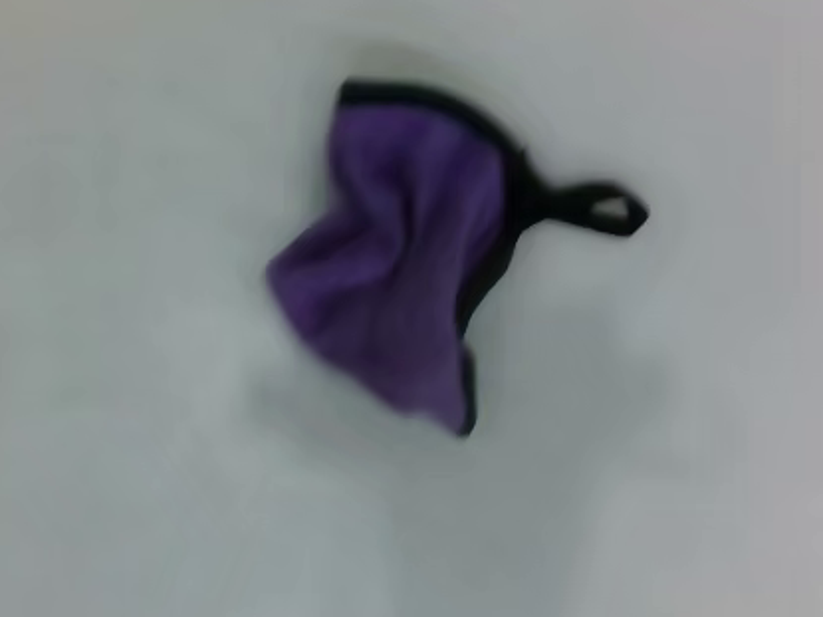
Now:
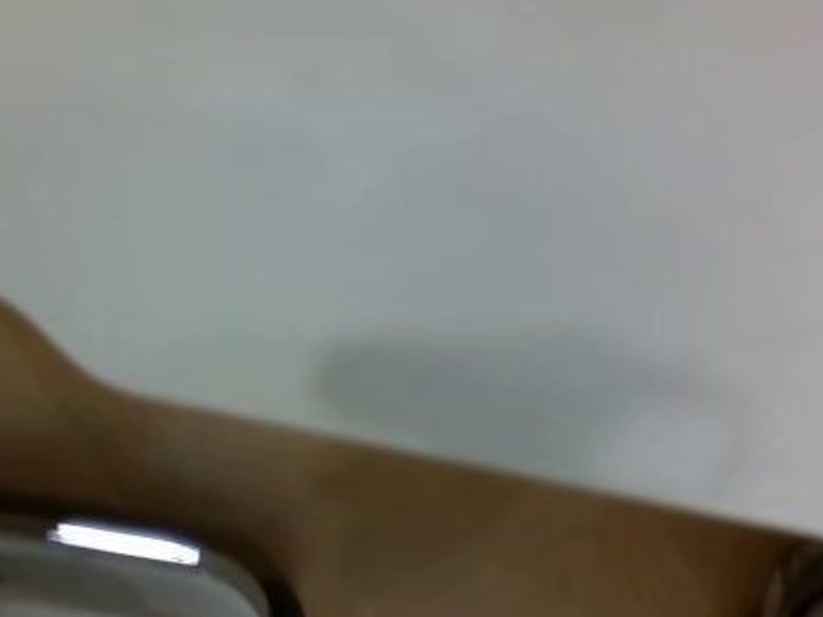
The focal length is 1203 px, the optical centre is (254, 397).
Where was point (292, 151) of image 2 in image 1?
out of view
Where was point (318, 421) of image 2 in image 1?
out of view
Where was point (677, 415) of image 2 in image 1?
out of view
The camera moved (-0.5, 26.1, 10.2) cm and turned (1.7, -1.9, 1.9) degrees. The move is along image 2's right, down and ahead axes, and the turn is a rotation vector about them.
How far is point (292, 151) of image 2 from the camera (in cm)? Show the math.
In image 1: out of view, so can't triangulate
Depth by eye: about 39.5 cm
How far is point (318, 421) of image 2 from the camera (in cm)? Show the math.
In image 1: out of view, so can't triangulate
Depth by eye: about 40.1 cm
